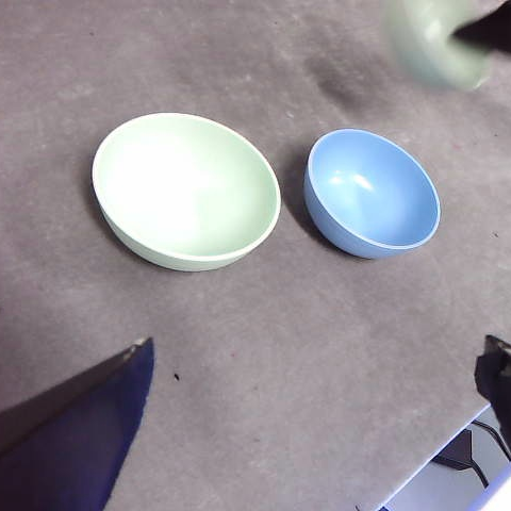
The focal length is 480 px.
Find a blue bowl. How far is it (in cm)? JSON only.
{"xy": [371, 197], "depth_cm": 49.7}
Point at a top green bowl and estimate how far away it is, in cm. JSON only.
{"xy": [188, 194], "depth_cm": 41.6}
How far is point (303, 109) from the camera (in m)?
0.547
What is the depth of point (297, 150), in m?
0.510
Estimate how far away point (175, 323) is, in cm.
36.2
